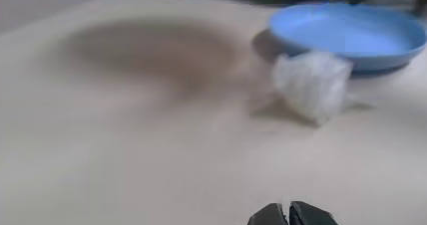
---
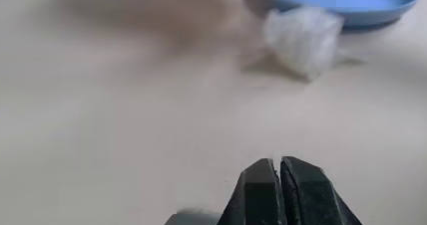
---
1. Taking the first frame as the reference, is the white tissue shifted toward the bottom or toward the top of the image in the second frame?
toward the top
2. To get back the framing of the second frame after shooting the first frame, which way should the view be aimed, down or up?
down
